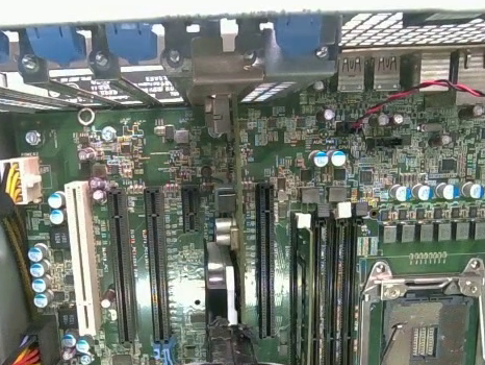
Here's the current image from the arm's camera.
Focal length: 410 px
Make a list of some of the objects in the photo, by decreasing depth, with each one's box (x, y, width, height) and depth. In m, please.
cylindrical capacitor: [76, 335, 18, 19], 0.240 m
black expansion slot: [108, 189, 29, 153], 0.230 m
cylindrical capacitor: [31, 274, 21, 19], 0.228 m
cylindrical capacitor: [29, 260, 22, 18], 0.227 m
black memory slot: [144, 188, 27, 154], 0.226 m
cylindrical capacitor: [27, 243, 22, 20], 0.226 m
black memory slot: [255, 184, 20, 154], 0.222 m
cylindrical capacitor: [412, 184, 20, 17], 0.221 m
cylindrical capacitor: [389, 185, 21, 17], 0.221 m
cylindrical capacitor: [48, 191, 18, 18], 0.221 m
cylindrical capacitor: [435, 182, 22, 18], 0.221 m
cylindrical capacitor: [461, 181, 23, 18], 0.220 m
white PCI slot: [65, 181, 37, 155], 0.216 m
blue plastic latch: [106, 23, 51, 41], 0.102 m
blue plastic latch: [26, 26, 60, 40], 0.101 m
blue plastic latch: [274, 14, 48, 42], 0.101 m

